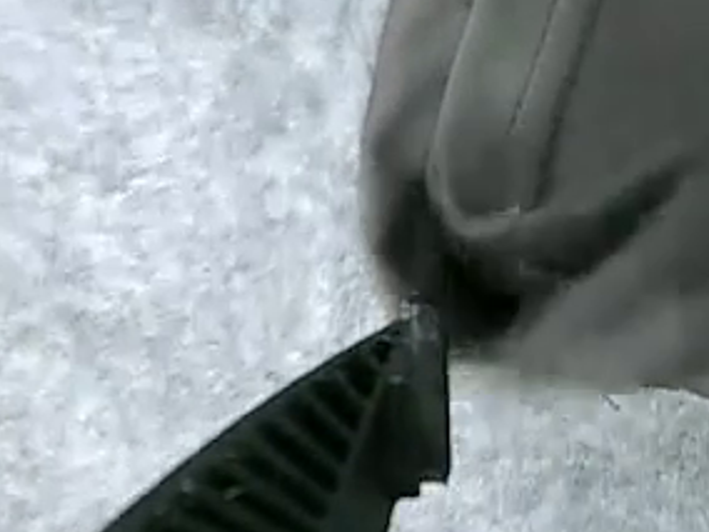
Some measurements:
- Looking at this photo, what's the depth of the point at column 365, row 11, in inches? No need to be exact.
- Somewhere near 6 in.
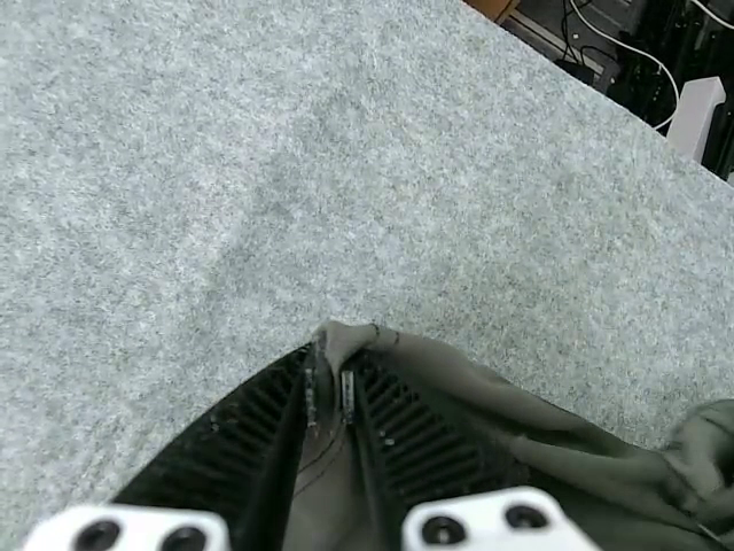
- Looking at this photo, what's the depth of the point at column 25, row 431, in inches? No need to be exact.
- Somewhere near 10 in.
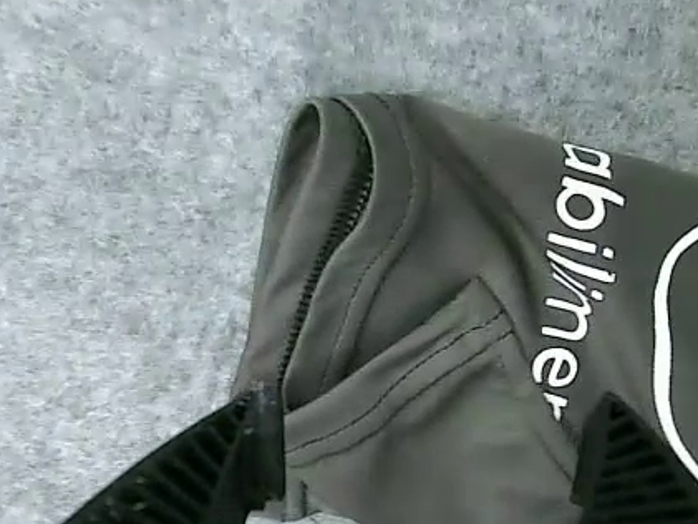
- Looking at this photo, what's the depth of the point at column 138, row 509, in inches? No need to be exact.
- Somewhere near 4 in.
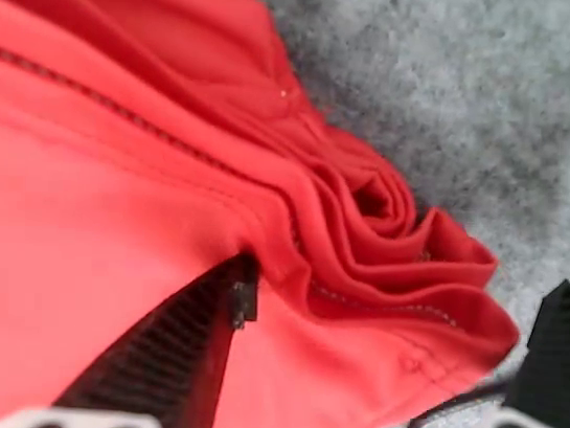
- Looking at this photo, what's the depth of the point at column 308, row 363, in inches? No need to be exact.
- Somewhere near 5 in.
